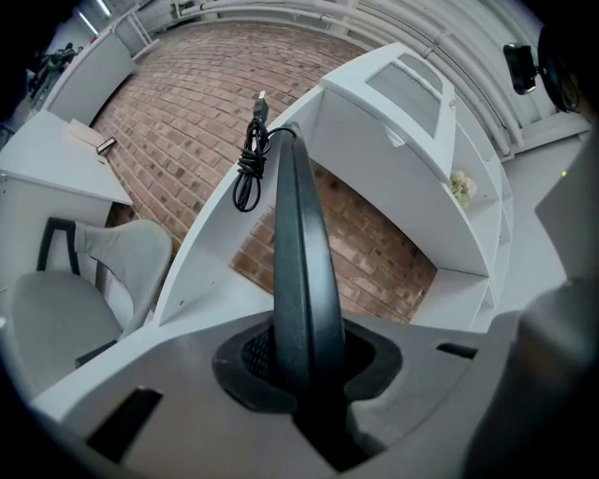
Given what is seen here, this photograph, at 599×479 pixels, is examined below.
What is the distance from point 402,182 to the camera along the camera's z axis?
0.889ft

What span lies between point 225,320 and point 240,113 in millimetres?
752

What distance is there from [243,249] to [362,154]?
0.448 metres

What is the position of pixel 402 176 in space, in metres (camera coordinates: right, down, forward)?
(0.225, -0.136, 0.256)

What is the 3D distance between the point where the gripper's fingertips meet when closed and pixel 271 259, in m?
0.379

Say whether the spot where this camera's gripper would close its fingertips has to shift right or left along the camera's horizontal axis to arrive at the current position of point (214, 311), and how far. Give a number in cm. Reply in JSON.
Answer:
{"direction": "left", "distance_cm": 21.9}

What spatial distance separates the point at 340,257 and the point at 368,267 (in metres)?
0.124

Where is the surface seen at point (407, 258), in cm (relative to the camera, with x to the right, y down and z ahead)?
(46.5, 8.9, 52.4)

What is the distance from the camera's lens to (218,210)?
6.93 inches

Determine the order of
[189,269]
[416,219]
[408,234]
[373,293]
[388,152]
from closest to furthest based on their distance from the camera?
[189,269], [388,152], [416,219], [408,234], [373,293]

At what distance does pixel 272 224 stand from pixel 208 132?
0.493m

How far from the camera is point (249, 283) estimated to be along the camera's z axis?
397 mm

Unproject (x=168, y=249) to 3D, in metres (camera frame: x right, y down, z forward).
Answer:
(-0.432, 0.037, 0.366)

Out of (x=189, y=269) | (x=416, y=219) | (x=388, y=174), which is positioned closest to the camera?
(x=189, y=269)

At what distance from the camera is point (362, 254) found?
504 mm

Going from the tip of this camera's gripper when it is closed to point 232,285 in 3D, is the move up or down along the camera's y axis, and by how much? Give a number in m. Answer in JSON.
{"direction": "down", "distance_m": 0.089}

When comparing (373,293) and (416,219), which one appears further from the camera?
(373,293)

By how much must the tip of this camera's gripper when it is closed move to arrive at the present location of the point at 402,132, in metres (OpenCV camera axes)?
(0.165, -0.232, 0.063)

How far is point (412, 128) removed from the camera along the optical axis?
0.171 m

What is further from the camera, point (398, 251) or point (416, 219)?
point (398, 251)

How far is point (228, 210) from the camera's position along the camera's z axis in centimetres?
20.6

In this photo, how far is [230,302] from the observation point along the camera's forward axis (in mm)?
367

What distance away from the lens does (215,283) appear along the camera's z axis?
367mm

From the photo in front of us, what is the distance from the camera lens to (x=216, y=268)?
1.014 ft

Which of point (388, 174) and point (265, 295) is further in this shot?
point (265, 295)

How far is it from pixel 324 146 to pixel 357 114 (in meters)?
0.146

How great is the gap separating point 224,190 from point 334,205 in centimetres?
40.1
